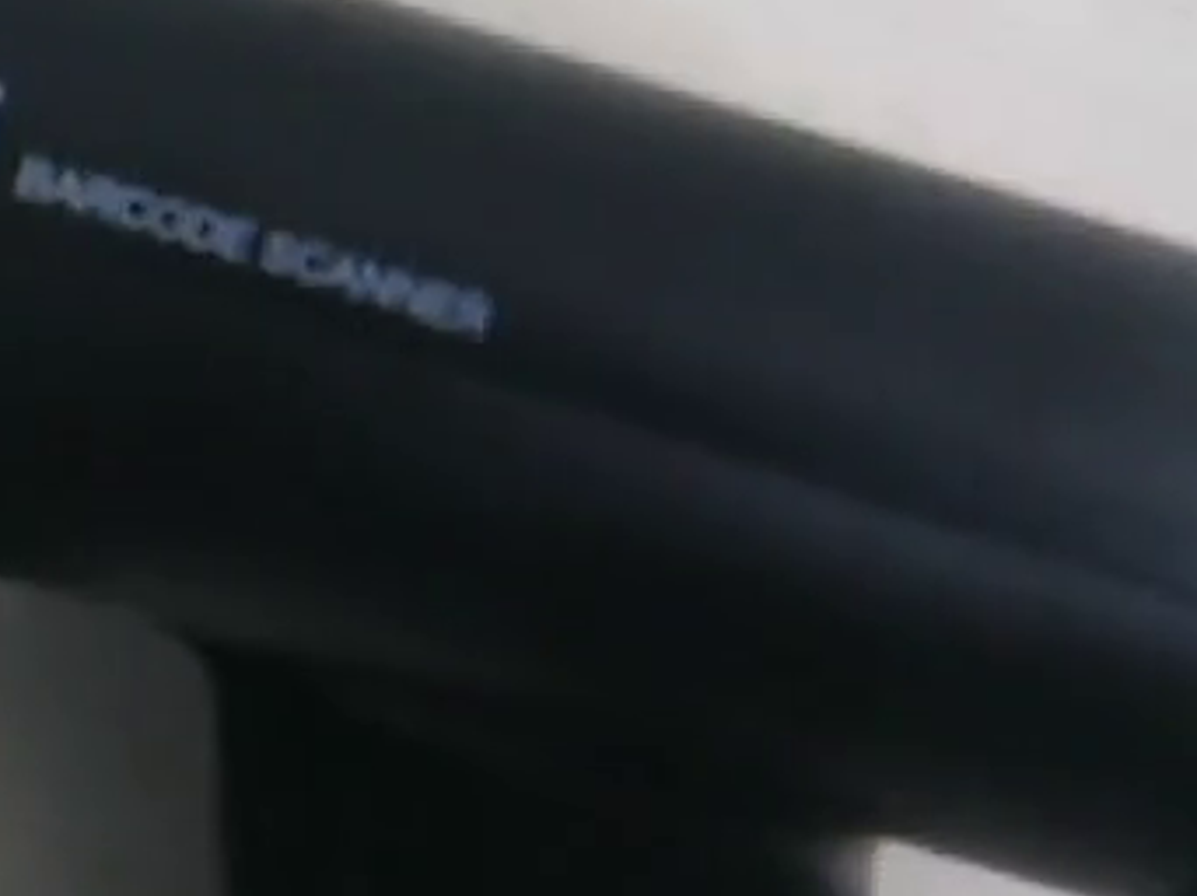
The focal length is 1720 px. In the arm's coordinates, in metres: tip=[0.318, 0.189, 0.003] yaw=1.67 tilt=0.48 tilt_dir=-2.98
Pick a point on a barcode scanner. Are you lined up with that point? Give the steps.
Barcode scanner: pixel (666, 498)
Going straight down, the gripper lands at: (526, 678)
Offset right in the picture ≈ 0.006 m
Offset up in the picture ≈ 0.014 m
Picture right, in the arm's axes = (cos(yaw), sin(yaw)) = (cos(1.67), sin(1.67)) = (-0.099, 0.995)
Picture up, in the arm's axes = (-sin(yaw), cos(yaw)) = (-0.995, -0.099)
Move = offset right × picture right + offset up × picture up = 0.006 × (-0.099, 0.995) + 0.014 × (-0.995, -0.099) = (-0.015, 0.005) m
New position = tip + move = (0.318, 0.189) + (-0.015, 0.005) = (0.303, 0.194) m
Length of the move = √((-0.015)² + 0.005²) = 0.016 m
Lined up (within 0.02 m)? 0.016 < 0.02, so yes
